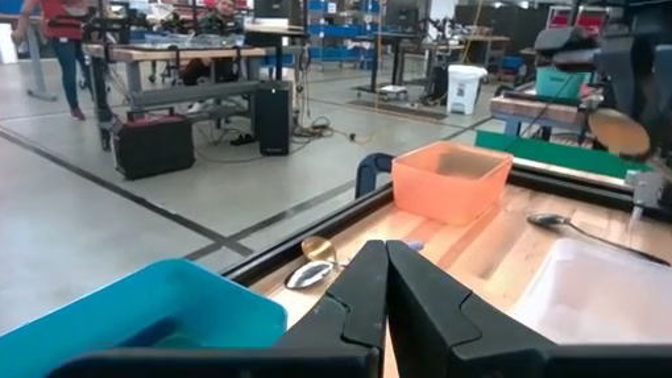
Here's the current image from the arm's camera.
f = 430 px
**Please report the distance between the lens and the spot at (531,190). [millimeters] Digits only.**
711

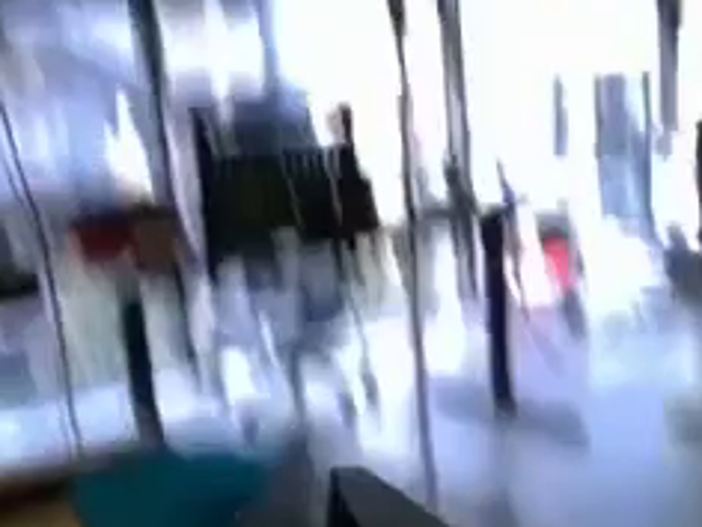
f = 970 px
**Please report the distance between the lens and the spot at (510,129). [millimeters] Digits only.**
4466

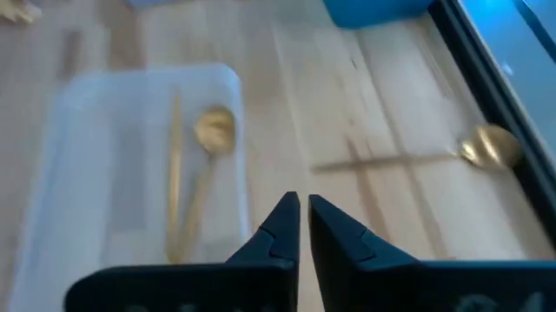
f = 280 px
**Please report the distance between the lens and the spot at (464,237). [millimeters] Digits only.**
228

